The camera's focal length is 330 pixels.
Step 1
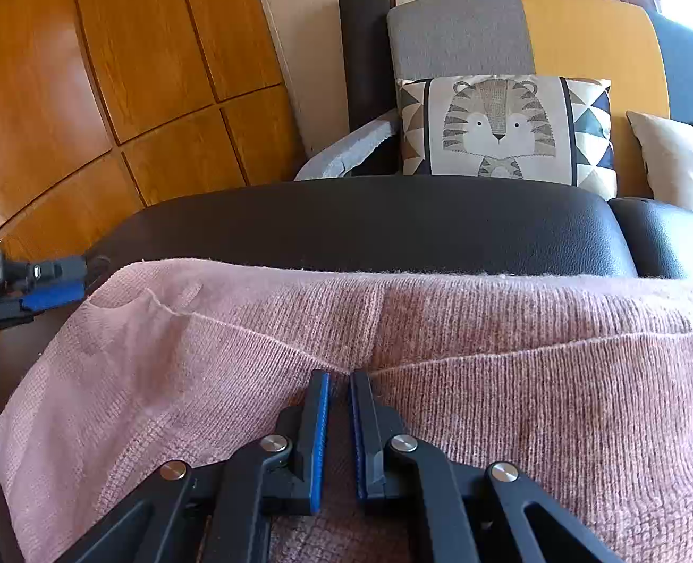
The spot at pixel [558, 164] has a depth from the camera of 54.9cm.
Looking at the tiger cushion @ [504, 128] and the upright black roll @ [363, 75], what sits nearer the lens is the tiger cushion.
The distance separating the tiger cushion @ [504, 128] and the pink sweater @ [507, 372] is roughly 67.9cm.
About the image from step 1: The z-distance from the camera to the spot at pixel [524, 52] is 56.8cm.
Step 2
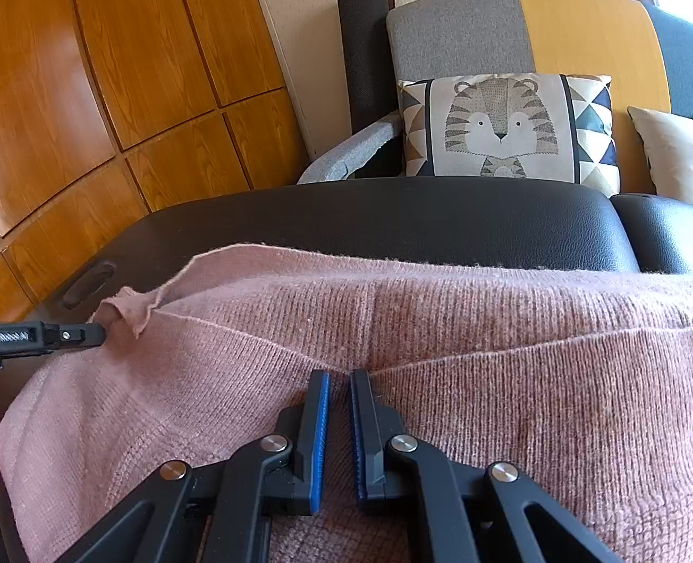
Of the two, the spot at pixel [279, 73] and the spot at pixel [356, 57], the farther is the spot at pixel [279, 73].
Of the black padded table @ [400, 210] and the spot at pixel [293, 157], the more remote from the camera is the spot at pixel [293, 157].
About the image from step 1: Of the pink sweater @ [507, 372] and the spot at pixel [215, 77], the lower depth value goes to the pink sweater @ [507, 372].
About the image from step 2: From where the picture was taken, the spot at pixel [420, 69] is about 72.3cm away.
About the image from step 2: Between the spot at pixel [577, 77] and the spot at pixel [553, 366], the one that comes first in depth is the spot at pixel [553, 366].
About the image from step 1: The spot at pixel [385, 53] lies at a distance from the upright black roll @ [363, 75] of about 9.6cm.
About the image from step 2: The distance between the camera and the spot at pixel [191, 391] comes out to 12.6cm.
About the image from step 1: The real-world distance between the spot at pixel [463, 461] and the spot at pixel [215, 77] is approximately 115.4cm.
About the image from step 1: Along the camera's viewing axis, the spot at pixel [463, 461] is 8.2cm out.
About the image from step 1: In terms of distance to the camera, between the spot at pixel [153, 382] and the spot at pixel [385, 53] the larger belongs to the spot at pixel [385, 53].
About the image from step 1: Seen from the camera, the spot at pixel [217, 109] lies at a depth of 90.0cm.
